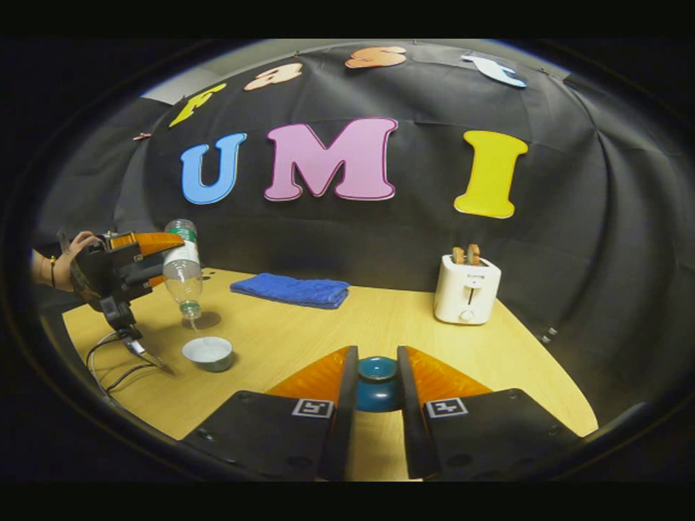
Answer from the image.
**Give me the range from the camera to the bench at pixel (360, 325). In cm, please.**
about 43.0 cm

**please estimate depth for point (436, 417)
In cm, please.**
about 5.1 cm

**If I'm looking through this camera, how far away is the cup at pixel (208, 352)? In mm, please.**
about 263 mm

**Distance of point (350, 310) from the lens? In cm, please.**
about 50.5 cm

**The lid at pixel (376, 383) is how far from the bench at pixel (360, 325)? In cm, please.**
about 33.3 cm

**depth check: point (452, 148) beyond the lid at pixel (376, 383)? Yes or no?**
yes

